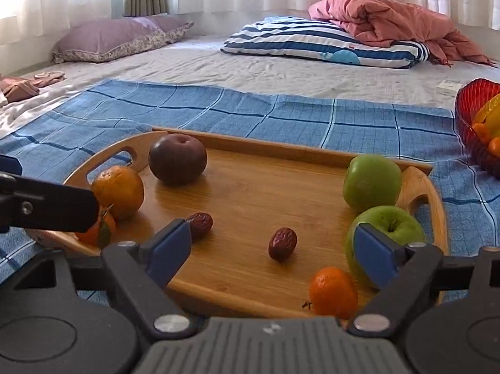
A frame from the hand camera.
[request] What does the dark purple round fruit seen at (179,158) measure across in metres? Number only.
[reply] 0.066
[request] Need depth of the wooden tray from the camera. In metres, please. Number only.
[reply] 0.374
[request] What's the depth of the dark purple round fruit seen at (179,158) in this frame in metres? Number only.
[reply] 0.359
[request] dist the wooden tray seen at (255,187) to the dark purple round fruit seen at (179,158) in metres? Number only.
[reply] 0.089
